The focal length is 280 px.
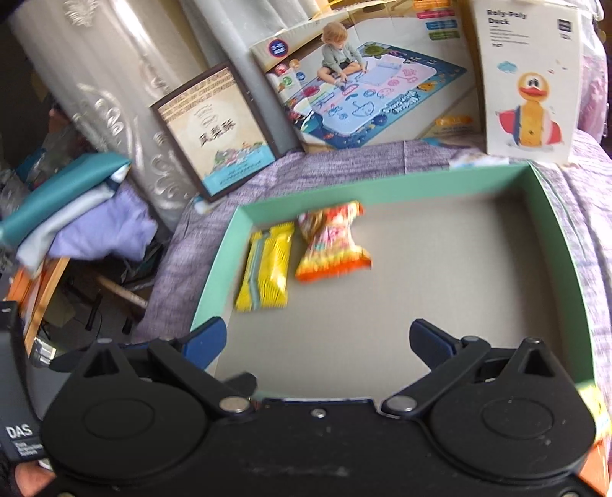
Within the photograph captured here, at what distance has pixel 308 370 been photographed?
0.267 metres

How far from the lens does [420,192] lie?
1.021 feet

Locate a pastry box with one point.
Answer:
[216,130]

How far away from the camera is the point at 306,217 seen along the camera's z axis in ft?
1.127

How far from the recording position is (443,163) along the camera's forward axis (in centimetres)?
36.3

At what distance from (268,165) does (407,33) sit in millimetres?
341

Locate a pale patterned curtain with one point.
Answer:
[96,96]

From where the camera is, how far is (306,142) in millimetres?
474

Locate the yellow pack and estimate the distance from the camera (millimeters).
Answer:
(268,272), 337 millimeters

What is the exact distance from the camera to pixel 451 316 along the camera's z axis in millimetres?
244

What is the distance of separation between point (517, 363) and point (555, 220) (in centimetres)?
22.2

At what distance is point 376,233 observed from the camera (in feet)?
1.089

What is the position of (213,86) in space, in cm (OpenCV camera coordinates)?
(-17.8, -28.5, 40.9)

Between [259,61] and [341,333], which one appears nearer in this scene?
[341,333]

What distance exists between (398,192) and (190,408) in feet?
1.022

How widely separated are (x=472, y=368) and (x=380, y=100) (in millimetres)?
413

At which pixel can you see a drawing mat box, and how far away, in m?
[363,92], 0.377 m

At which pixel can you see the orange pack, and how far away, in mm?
(331, 245), 298 mm

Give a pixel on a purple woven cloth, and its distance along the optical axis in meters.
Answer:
[271, 183], 0.487 meters

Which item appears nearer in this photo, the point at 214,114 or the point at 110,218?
the point at 110,218

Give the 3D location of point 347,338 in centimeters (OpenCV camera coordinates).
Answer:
(3.1, 8.6, 27.3)

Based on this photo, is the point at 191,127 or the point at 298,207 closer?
the point at 298,207

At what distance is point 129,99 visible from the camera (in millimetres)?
382
